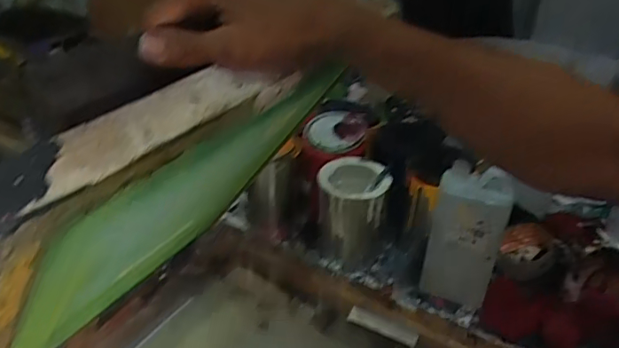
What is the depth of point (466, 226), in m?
0.70
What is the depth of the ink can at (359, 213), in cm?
82.8
